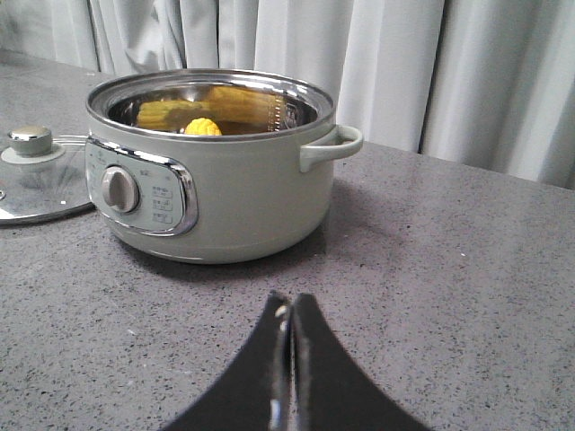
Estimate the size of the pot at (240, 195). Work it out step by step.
True span: about 21.8 cm
Edges: (86, 166), (332, 166)
Apparent span = 332 - 86 = 246 px
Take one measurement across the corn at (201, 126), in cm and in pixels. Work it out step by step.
True span: about 3.2 cm
Edges: (187, 126), (216, 126)
Apparent span = 216 - 187 = 29 px
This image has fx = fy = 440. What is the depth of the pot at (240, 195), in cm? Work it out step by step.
Depth = focal length * true span / apparent span = 440 * 21.8 / 246 = 39.0 cm
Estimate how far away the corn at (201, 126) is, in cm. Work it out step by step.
Depth = focal length * true span / apparent span = 440 * 3.2 / 29 = 48.6 cm
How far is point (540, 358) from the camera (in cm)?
33.4
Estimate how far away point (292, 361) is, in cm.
10.0
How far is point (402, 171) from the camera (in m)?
0.629
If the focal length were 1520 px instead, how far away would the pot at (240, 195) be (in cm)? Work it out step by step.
Depth = focal length * true span / apparent span = 1520 * 21.8 / 246 = 134.7 cm
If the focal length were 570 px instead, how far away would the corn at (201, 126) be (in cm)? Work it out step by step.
Depth = focal length * true span / apparent span = 570 * 3.2 / 29 = 62.9 cm
